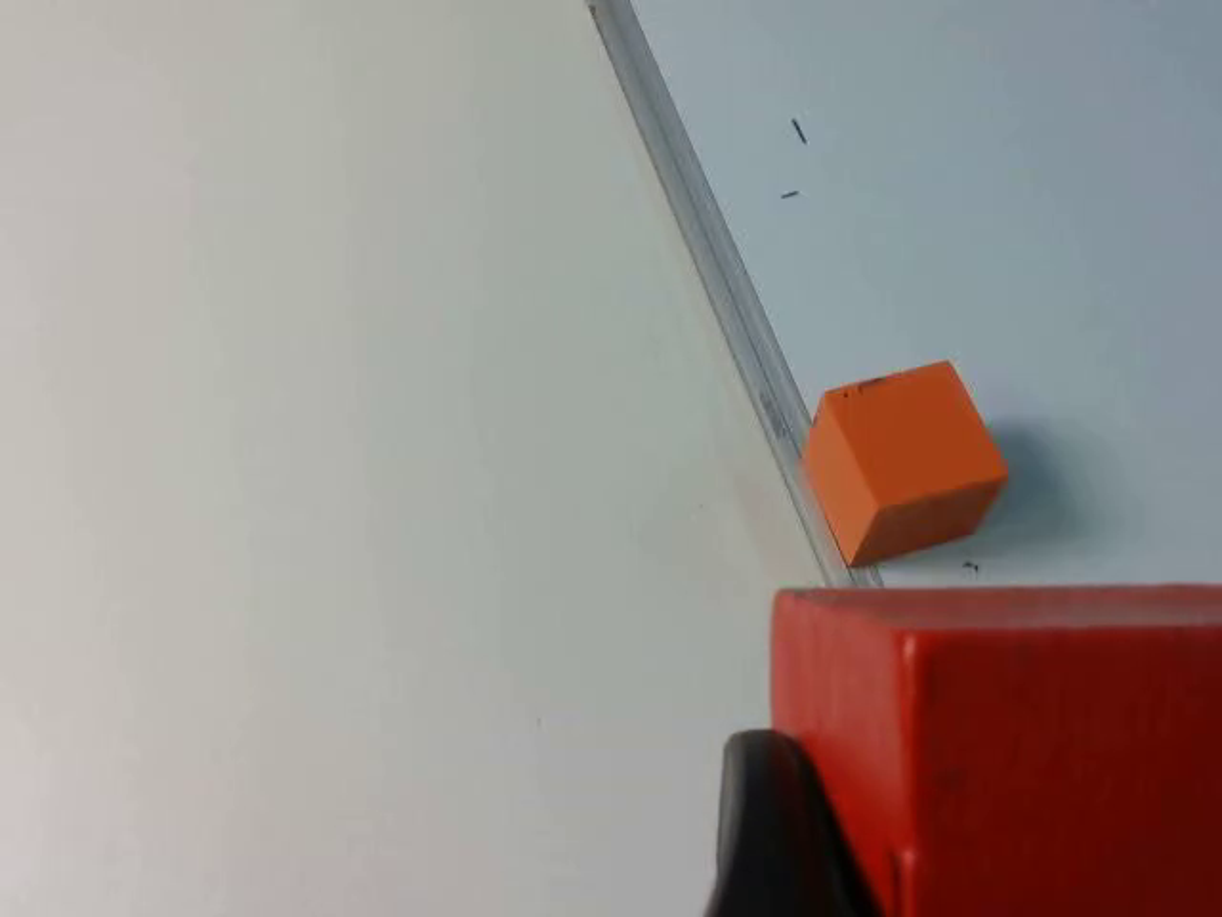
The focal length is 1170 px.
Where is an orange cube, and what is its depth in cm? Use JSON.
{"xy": [905, 467], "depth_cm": 39.2}
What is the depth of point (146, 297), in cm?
49.0
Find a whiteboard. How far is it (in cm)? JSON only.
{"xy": [1003, 172], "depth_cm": 52.6}
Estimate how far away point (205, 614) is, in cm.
42.3
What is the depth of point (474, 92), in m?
0.550
